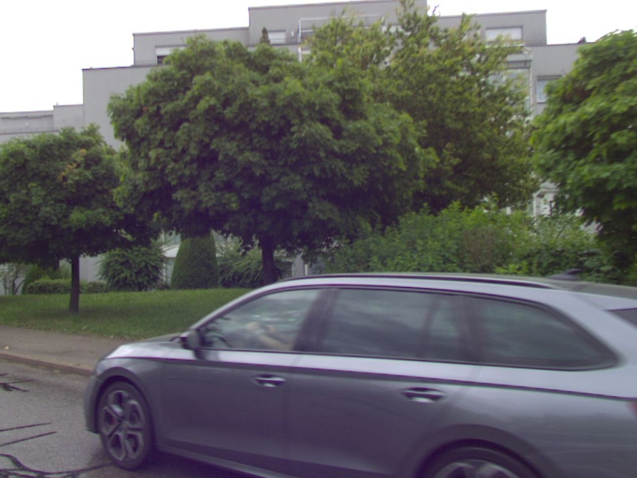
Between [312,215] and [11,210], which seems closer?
[312,215]

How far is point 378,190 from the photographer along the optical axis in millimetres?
10499

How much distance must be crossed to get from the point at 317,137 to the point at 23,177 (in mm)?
8066

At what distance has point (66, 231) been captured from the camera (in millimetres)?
13491

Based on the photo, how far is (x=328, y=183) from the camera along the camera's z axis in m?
9.57

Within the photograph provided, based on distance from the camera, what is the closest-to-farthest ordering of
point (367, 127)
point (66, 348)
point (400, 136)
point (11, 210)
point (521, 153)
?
point (367, 127) → point (400, 136) → point (66, 348) → point (521, 153) → point (11, 210)

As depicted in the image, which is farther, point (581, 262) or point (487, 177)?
point (487, 177)

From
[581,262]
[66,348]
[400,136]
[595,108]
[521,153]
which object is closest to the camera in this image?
[595,108]

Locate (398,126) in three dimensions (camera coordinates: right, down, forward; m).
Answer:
(1.28, -1.78, 10.32)

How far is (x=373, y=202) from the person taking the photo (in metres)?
11.2

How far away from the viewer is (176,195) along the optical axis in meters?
10.2

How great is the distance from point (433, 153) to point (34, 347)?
8.31 meters

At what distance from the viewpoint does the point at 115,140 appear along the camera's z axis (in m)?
10.6

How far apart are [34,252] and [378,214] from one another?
8675mm

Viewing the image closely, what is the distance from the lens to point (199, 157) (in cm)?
949

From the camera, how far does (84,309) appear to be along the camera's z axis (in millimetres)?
18147

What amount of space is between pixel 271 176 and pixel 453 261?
9.53 ft

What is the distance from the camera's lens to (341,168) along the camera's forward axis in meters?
9.35

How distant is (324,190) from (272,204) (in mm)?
831

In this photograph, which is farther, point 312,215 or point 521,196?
point 521,196

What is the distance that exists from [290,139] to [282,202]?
0.91 meters

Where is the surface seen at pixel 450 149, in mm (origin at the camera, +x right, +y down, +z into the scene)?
(2683, -1789, 13298)

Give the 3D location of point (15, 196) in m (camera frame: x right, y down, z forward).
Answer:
(-7.00, -0.98, 13.40)
